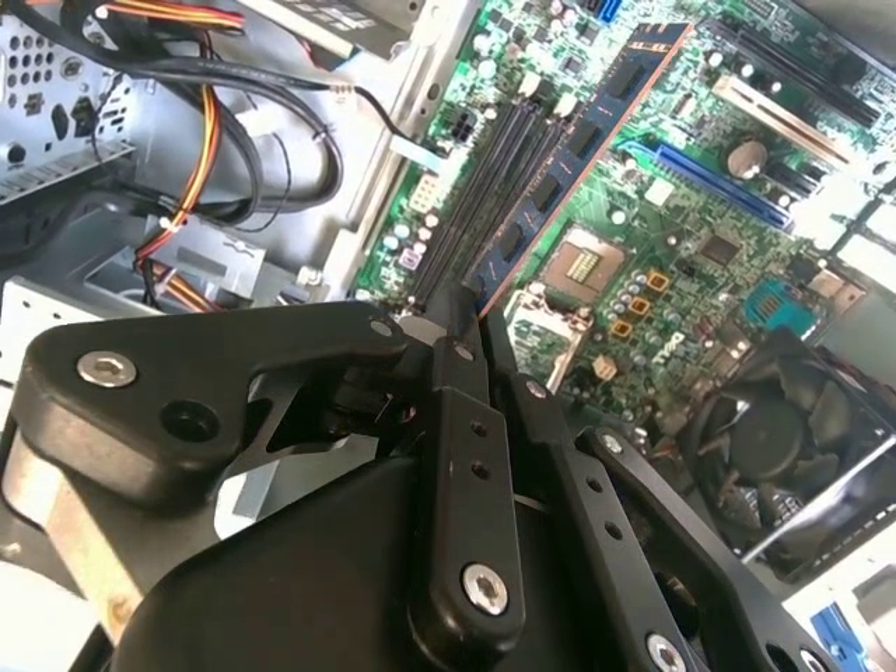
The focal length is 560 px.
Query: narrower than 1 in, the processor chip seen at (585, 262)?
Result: Nope.
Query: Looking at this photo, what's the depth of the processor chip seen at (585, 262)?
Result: 13.2 in.
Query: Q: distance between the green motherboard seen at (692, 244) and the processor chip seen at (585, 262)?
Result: 2.5 in.
